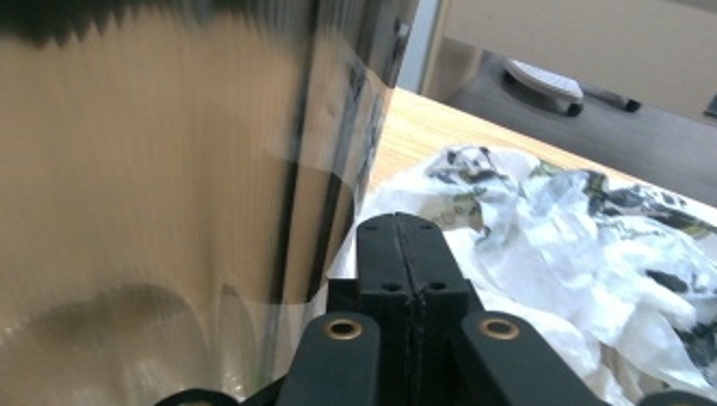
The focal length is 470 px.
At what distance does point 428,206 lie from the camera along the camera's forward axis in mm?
289

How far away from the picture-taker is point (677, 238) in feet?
0.781

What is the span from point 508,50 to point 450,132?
3.621 ft

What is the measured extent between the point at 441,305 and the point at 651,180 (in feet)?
5.772

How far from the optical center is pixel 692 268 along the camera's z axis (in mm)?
228

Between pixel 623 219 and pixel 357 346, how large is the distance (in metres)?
0.255

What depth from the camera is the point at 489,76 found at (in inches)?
80.47

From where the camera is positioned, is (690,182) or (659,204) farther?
(690,182)

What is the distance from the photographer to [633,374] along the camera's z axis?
217 mm

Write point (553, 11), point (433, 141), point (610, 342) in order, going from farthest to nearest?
point (553, 11)
point (433, 141)
point (610, 342)

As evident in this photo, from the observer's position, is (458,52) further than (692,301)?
Yes

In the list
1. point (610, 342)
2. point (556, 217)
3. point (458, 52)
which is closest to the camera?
point (610, 342)

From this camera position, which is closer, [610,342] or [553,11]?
[610,342]

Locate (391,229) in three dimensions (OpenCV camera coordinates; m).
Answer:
(0.008, 0.007, 0.115)

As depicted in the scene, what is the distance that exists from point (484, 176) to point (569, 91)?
173.8 cm

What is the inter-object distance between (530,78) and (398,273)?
1981 millimetres

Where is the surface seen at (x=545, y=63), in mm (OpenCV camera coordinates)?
(548, -408, 1396)

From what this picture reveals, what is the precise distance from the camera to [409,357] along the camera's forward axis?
81 millimetres

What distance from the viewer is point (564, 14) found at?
1.303 meters

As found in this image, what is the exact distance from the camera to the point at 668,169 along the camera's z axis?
1.633m

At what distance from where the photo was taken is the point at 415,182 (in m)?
0.305

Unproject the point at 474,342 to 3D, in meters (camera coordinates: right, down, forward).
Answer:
(0.017, 0.020, 0.067)

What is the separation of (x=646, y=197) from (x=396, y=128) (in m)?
0.226
